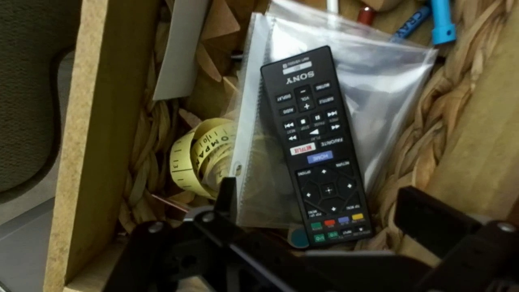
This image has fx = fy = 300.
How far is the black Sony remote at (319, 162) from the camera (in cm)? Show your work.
True span ≈ 12.5 cm
Edge pixels: (294, 56), (339, 241)
Span in pixels = sqrt((339 - 294)^2 + (241 - 56)^2) = 190 px
Distance from the camera = focal length * true span / span in pixels = 300 * 12.5 / 190 = 19.7 cm
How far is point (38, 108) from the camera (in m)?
0.260
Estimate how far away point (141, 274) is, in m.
0.086
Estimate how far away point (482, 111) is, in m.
0.145
